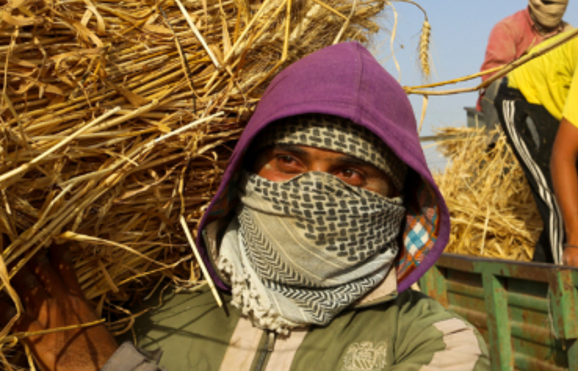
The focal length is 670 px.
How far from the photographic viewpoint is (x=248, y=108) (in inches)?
62.0

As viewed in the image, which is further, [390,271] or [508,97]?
[508,97]

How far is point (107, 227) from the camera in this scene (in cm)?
146

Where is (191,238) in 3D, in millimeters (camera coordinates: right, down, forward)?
(-222, 122, 1601)

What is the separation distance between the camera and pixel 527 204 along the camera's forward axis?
463 centimetres

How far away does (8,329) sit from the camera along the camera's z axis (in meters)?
1.31

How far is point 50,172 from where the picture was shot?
50.2 inches

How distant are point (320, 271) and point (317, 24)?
0.63 m

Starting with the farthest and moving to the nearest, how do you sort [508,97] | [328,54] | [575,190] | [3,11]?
[508,97]
[575,190]
[328,54]
[3,11]

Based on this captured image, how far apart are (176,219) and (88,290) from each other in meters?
0.24

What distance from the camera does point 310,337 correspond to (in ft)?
5.09

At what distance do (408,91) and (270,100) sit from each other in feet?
1.35

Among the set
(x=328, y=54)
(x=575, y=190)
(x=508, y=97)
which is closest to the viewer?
(x=328, y=54)

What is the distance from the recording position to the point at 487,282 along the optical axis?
3407 millimetres

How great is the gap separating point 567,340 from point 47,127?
2413 mm

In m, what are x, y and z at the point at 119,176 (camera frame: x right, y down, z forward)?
(-0.33, -0.02, 1.38)

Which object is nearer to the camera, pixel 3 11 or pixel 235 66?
pixel 3 11

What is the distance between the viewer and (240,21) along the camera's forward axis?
1.53 metres

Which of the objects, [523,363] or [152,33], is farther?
[523,363]

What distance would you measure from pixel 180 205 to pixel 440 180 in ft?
13.6

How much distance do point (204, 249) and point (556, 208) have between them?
8.53 feet

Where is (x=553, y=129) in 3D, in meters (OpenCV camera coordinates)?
(1.59, -0.34, 3.86)

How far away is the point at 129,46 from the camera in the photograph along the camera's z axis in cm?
142
